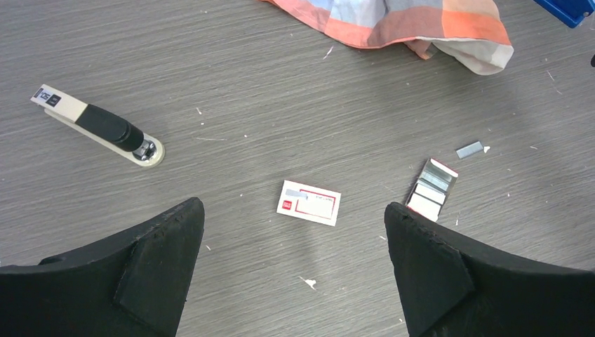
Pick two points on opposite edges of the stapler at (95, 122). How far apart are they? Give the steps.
Actual size: about 15.0 cm
Edge pixels: (38, 90), (162, 159)
Size in pixels = sqrt((162 - 38)^2 + (159 - 90)^2) = 142 px
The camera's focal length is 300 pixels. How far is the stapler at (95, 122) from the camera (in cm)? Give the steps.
Distance = focal length * actual size / size in pixels = 300 * 15.0 / 142 = 31.7 cm
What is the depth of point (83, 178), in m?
0.350
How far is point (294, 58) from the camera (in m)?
0.399
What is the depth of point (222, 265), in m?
0.338
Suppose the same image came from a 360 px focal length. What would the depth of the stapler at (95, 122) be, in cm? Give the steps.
Distance = focal length * actual size / size in pixels = 360 * 15.0 / 142 = 38.0 cm
